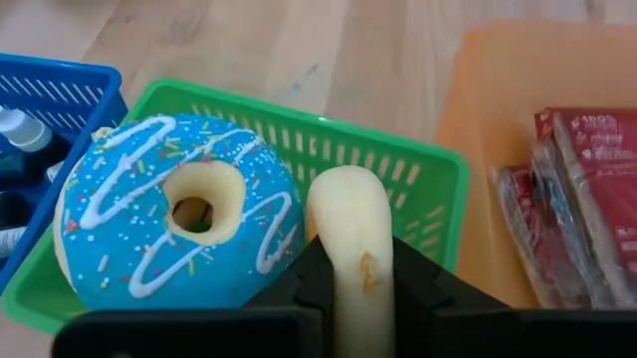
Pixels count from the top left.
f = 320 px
What lateral offset do the fingertips have to make up to be aligned with the pale banana near [349, 261]?
Answer: left: 3 mm
What lateral offset do the fingertips have to make up to be aligned with the green basket near [423, 184]?
(A) left: 37 mm
(B) right: 37 mm
Answer: B
What lateral offset do the fingertips have to make up to be aligned with the blue doughnut near [174, 215]?
(A) right: 61 mm
(B) left: 61 mm
Answer: B
How far must you still advance to be level with the green basket near [423, 184]?
(A) 80 mm
(B) 42 mm
Answer: B
